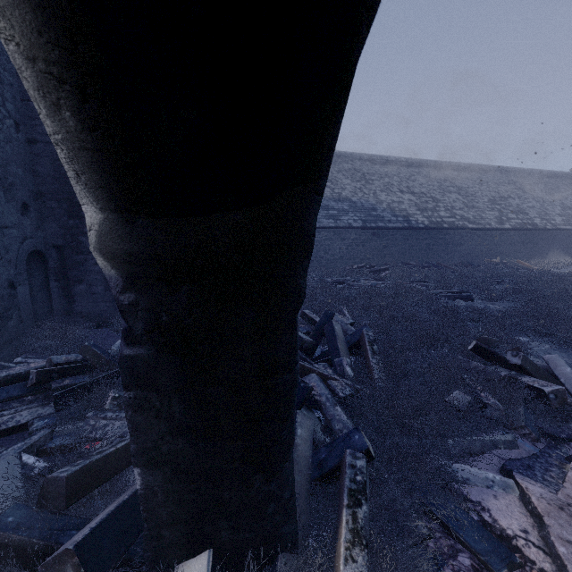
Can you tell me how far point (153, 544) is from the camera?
1.50 m

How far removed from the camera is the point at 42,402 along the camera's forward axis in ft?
11.8

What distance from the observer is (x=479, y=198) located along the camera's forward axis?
76.0 ft

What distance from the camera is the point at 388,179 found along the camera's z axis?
22.2 meters

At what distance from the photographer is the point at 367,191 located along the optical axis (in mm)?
20203

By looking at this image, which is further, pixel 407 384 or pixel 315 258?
pixel 315 258

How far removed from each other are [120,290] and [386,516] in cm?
231

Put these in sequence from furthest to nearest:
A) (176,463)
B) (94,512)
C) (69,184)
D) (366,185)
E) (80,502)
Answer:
(366,185) → (69,184) → (80,502) → (94,512) → (176,463)

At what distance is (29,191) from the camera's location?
19.7ft

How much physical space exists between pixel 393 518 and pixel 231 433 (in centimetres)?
150

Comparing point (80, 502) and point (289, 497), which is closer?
point (289, 497)

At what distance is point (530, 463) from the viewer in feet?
8.46

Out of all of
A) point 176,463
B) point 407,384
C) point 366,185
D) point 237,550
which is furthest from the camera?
point 366,185

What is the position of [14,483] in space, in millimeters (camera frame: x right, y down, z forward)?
(-2254, 1638, 2377)

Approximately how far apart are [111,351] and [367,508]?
4283 mm

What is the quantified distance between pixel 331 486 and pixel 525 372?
3281 millimetres

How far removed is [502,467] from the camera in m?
2.54

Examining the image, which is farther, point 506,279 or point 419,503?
point 506,279

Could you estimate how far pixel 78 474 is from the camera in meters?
1.93

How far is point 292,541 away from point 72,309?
7292 mm

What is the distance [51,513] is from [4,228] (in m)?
5.53

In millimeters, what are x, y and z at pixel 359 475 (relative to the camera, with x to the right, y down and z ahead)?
(516, 1323, 2002)

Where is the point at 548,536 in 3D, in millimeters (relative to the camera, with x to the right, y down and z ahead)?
(1747, 1669, 1904)
